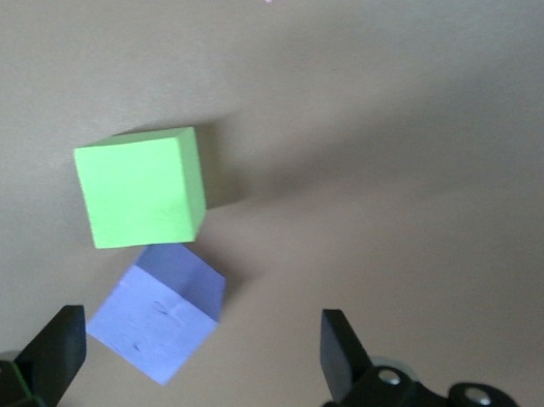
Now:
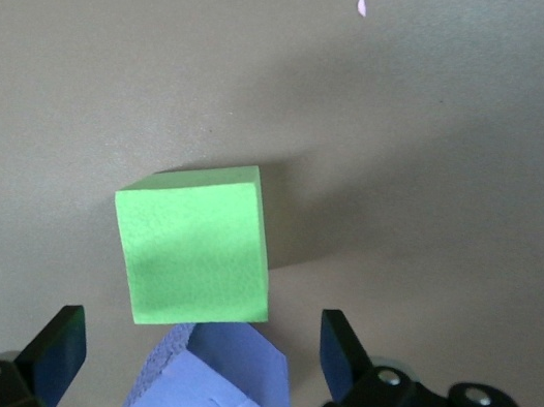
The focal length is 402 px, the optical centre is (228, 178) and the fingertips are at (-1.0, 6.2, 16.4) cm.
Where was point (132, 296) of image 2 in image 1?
[93, 228]
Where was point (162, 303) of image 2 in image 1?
[115, 231]
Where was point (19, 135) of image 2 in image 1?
out of view
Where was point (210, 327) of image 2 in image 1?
[157, 252]
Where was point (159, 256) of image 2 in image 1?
[111, 196]
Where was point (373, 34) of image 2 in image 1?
[277, 17]
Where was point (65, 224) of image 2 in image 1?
[42, 181]
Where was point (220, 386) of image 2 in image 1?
[163, 292]
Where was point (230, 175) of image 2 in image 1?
[166, 133]
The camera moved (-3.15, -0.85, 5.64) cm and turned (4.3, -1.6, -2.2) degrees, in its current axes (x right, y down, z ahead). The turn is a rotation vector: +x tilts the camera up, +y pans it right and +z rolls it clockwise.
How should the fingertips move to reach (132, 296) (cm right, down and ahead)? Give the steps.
Same point in image 1: (93, 228)
Lens distortion: small
With the camera's turn undone = (93, 228) rotated by (-4.3, 1.6, 2.2) degrees = (101, 253)
Shift in y = 253 - 296 = -43 px
Pixels from centre = 253 - 178 = 75 px
Depth = (focal length * move down - pixels from centre * move ahead) / shift = (402 * (-0.85) - 75 * 5.64) / (-43) = (-341.7 - 423) / (-43) = -764.7 / (-43) = 17.8 cm
Right of the camera = (x - centre x) * depth / focal length = (132 - 228) * 17.8 / 402 = -4.3 cm
Down from the camera = (y - centre y) * depth / focal length = (296 - 178) * 17.8 / 402 = 5.2 cm
Offset = (right, down, depth) - fingertips = (-4.3, 5.2, 17.8) - (-1.0, 6.2, 16.4) = (-3.3, -1.0, 1.4) cm
Is that point where the fingertips would close? maybe
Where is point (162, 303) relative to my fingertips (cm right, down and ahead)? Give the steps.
Same point in image 1: (115, 231)
Lens distortion: small
With the camera's turn undone = (115, 231) rotated by (-4.3, 1.6, 2.2) degrees = (123, 257)
Shift in y = 257 - 303 = -46 px
Pixels from centre = 257 - 178 = 79 px
Depth = (focal length * move down - pixels from centre * move ahead) / shift = (402 * (-0.85) - 79 * 5.64) / (-46) = (-341.7 - 445.56) / (-46) = -787.26 / (-46) = 17.1 cm
Right of the camera = (x - centre x) * depth / focal length = (162 - 228) * 17.1 / 402 = -2.8 cm
Down from the camera = (y - centre y) * depth / focal length = (303 - 178) * 17.1 / 402 = 5.3 cm
Offset = (right, down, depth) - fingertips = (-2.8, 5.3, 17.1) - (-1.0, 6.2, 16.4) = (-1.8, -0.9, 0.7) cm
Is that point where the fingertips would close? maybe
